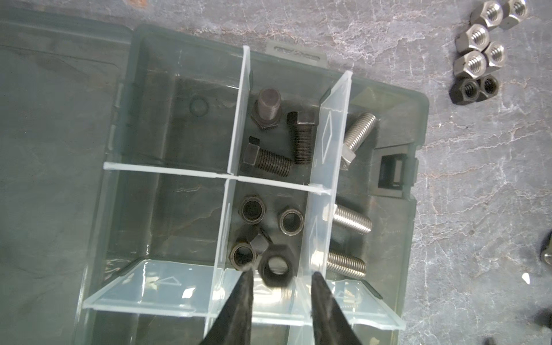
### Would a block dropped immediately to the image-right of the silver screw at <363, 126> crowd the space between the silver screw at <363, 126> and the black nut at <464, 90>?
[a] no [b] yes
[b]

### Which way should the gripper drift, right or left, to steer clear of the black nut at <464, 90>?
[a] right [b] left
[b]

### Panning which way, left or right, would bring the silver screw at <363, 126> through the centre of the view before it exits?
[a] right [b] left
[a]

